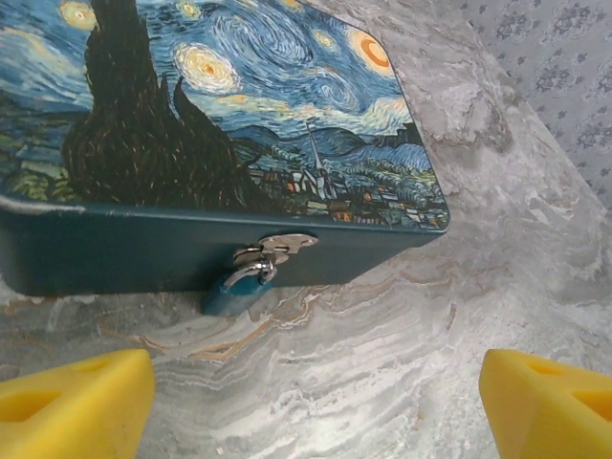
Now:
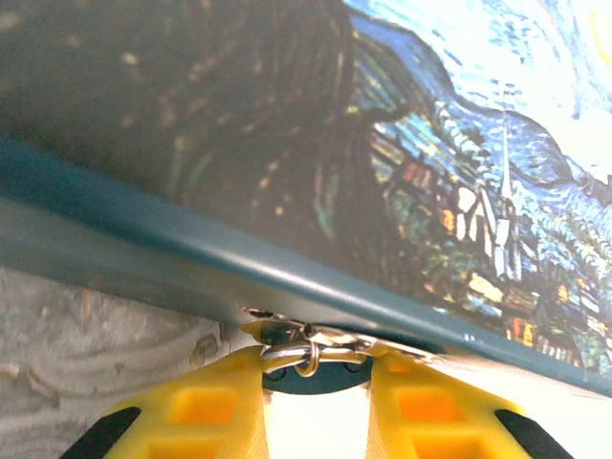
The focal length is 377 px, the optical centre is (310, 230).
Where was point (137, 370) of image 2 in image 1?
[199, 330]
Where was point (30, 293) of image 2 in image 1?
[132, 298]
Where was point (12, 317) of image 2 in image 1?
[128, 312]
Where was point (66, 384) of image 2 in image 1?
[164, 342]
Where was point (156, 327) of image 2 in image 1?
[202, 305]
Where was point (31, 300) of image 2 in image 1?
[133, 302]
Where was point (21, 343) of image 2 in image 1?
[136, 324]
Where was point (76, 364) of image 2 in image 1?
[166, 331]
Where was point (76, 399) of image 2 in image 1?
[172, 349]
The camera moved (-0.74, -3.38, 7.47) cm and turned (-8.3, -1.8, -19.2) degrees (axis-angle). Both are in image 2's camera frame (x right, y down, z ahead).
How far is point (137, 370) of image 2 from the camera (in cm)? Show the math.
Same point in image 1: (199, 330)
Lens distortion: small
With the camera's turn undone = (199, 330) rotated by (8.3, 1.8, 19.2) degrees = (197, 235)
Parallax in y = 235 - 370 = -135 px
Pixels from centre = 235 - 230 = 5 px
Depth = (focal length × move down - pixels from centre × move ahead) / parallax = (377 × (-3.38) - 5 × 7.47) / (-135) = (-1274.26 - 37.35) / (-135) = -1311.61 / (-135) = 9.7 cm
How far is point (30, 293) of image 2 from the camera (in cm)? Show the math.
Same point in image 1: (132, 298)
Lens distortion: small
With the camera's turn undone = (132, 298) rotated by (8.3, 1.8, 19.2) degrees = (144, 184)
Parallax in x = 144 - 30 = 114 px
Pixels from centre = 144 - 310 = -166 px
Depth = (focal length × move right - pixels from centre × move ahead) / parallax = (377 × (-0.74) - (-166) × 7.47) / 114 = (-278.98 - (-1240.02)) / 114 = 961.04 / 114 = 8.4 cm
